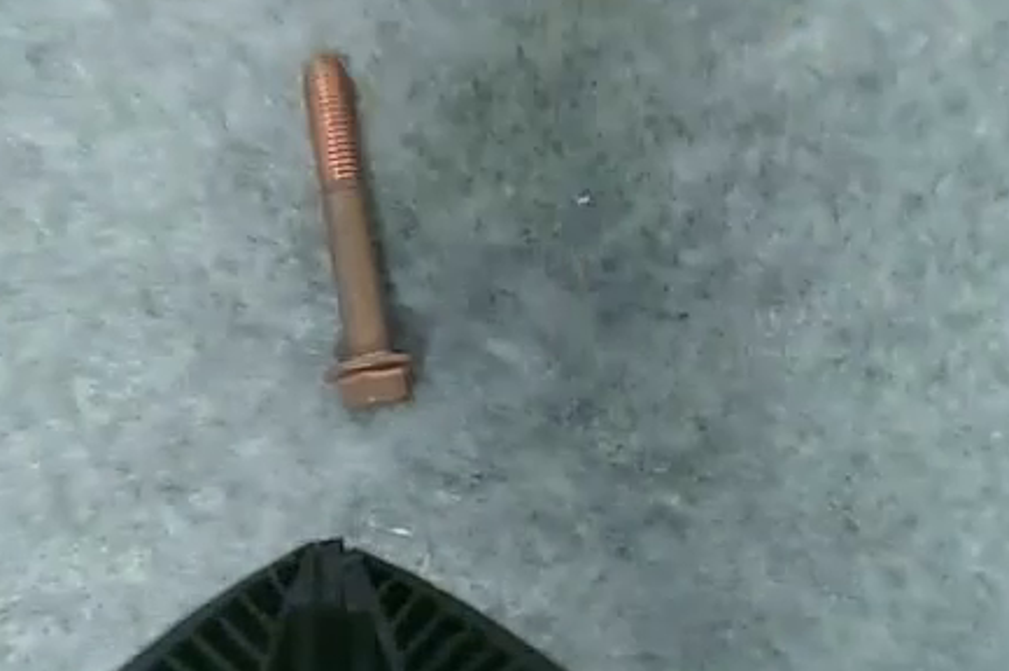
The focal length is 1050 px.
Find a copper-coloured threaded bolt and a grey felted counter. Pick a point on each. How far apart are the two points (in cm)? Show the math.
Copper-coloured threaded bolt: at (355, 229), depth ≈ 21.8 cm
Grey felted counter: at (833, 182), depth ≈ 22.0 cm
Difference across the image ≈ 10.0 cm
Depth difference = 22.0 - 21.8 = 0.2 cm
Total distance = √(difference across the image² + depth difference²) = √(10.0² + 0.2²) = 10.0 cm
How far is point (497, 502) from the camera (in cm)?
22.3
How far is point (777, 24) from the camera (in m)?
0.222
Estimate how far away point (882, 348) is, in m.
0.219
